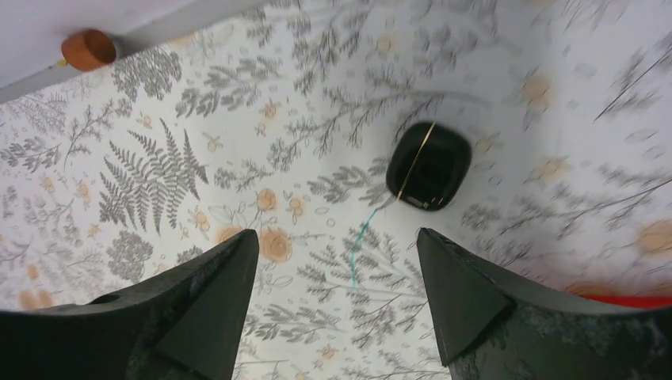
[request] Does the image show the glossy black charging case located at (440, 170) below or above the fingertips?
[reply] Above
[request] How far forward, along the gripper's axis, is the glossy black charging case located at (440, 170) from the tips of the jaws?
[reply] About 6.1 centimeters
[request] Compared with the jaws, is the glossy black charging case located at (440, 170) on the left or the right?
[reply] Right
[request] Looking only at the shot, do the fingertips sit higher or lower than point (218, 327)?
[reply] Higher
